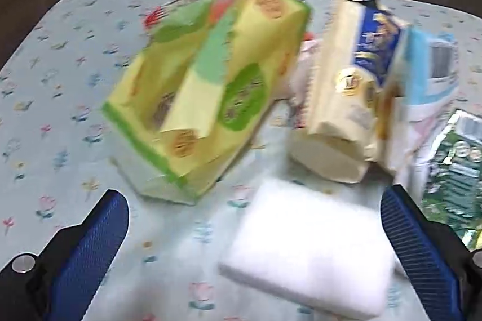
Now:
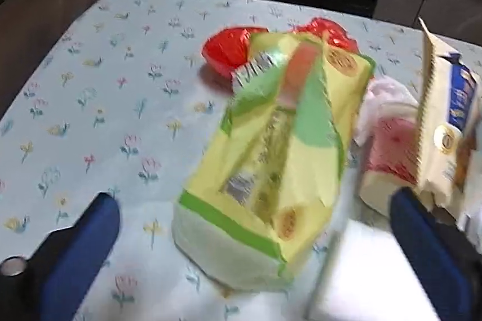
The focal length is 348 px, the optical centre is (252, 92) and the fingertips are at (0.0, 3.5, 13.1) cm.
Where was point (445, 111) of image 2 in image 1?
[350, 53]
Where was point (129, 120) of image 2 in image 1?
[83, 93]
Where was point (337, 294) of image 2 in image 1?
[252, 250]
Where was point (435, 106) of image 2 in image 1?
[339, 48]
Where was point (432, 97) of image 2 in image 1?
[336, 39]
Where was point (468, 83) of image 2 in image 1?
[385, 26]
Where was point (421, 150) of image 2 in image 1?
[318, 91]
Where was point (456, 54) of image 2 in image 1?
out of view
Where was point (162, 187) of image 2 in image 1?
[102, 148]
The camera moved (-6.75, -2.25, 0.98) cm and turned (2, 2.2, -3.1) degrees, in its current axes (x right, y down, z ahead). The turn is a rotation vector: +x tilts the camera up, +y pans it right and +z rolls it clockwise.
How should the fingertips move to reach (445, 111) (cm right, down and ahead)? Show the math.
Same point in image 1: (350, 53)
Lens distortion: too large to triangulate
Depth by eye ≈ 18.0 cm
Right of the camera ≈ 11.2 cm
Down from the camera ≈ 1.1 cm
From the fingertips = (right, down, depth) − fingertips = (11.2, 1.1, 18.0) − (0.0, 3.5, 13.1) = (11.2, -2.4, 4.9) cm
Between the fingers? no
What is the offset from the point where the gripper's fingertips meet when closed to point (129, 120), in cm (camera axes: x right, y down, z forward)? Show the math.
Same point in image 1: (83, 93)
Lens distortion: too large to triangulate
Depth by eye ≈ 29.2 cm
Right of the camera ≈ -10.7 cm
Down from the camera ≈ 2.5 cm
From the fingertips = (right, down, depth) − fingertips = (-10.7, 2.5, 29.2) − (0.0, 3.5, 13.1) = (-10.7, -1.0, 16.1) cm
Between the fingers? no
